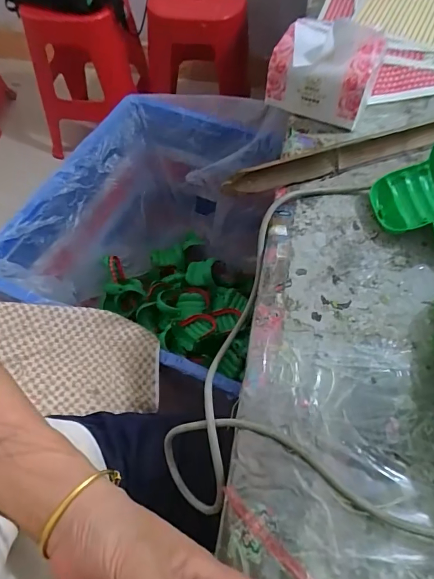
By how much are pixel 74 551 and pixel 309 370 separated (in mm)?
233

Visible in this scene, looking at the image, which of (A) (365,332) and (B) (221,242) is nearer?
(A) (365,332)

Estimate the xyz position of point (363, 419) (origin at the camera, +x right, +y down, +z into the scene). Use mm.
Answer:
(126, 112, 342)

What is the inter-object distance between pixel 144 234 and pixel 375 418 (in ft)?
2.84

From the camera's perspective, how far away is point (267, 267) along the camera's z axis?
42.9cm

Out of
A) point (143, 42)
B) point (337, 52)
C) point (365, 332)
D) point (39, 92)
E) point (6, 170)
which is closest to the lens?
point (365, 332)

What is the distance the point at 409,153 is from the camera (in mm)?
484

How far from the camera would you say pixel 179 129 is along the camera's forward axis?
35.57 inches

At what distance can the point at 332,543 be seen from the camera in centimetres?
30.0

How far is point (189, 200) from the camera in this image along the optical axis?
3.433 ft

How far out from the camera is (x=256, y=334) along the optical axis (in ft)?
1.28

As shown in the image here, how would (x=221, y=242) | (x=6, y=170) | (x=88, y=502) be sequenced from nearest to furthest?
(x=88, y=502)
(x=221, y=242)
(x=6, y=170)

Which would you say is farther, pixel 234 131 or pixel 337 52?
pixel 234 131

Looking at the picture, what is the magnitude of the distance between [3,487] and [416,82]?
64.6 cm

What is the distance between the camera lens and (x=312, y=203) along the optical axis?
46.0 cm

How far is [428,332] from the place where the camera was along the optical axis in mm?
384

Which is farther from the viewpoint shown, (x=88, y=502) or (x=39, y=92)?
(x=39, y=92)

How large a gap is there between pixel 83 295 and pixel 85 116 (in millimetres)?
581

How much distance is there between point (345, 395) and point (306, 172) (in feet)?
0.85

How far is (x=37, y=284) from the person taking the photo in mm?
774

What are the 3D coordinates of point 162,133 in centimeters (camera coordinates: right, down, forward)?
(-12.6, -36.2, 91.7)

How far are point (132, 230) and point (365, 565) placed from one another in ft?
2.91

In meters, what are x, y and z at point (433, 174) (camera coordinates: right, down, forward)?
(0.235, -0.125, 0.430)
